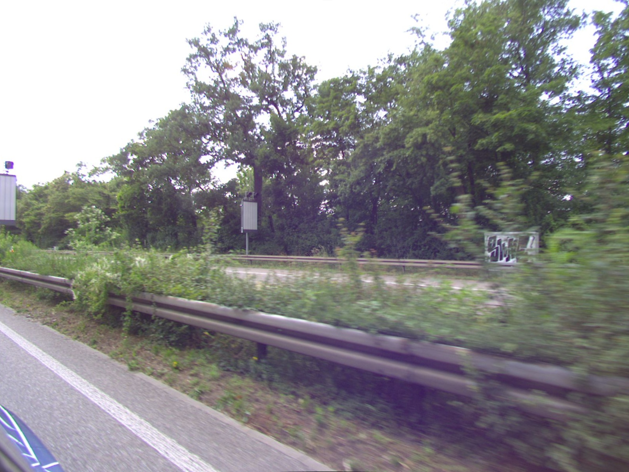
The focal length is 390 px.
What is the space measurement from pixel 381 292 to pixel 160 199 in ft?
111

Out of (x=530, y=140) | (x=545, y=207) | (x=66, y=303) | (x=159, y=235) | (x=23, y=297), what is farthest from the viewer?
(x=159, y=235)

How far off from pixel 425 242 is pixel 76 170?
57617 millimetres

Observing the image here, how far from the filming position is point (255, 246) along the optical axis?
31.3 meters

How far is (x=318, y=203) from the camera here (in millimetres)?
27059

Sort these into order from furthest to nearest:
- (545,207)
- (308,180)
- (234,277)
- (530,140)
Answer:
(308,180)
(545,207)
(530,140)
(234,277)

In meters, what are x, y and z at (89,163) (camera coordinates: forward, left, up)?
(61.15, 34.20, 10.78)

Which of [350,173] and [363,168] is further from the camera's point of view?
[350,173]

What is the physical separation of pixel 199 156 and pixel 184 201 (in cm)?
952

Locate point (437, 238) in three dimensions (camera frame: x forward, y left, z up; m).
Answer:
(20.44, -6.51, -0.12)

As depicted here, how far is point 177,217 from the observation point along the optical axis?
39975 millimetres

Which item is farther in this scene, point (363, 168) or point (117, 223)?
point (117, 223)

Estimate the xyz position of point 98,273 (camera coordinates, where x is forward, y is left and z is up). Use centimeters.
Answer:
(721, 388, -66)

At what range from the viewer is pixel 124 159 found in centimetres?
3982

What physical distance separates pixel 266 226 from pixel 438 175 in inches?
635

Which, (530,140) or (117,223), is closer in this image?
(530,140)

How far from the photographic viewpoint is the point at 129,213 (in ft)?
154

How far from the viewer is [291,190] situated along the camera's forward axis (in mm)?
27144

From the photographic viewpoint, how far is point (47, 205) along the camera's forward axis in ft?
207

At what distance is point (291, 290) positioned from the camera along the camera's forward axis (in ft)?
44.7

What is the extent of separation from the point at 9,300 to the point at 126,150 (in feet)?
106

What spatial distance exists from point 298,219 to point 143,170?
17.4 meters

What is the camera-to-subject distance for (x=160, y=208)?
40.2 m
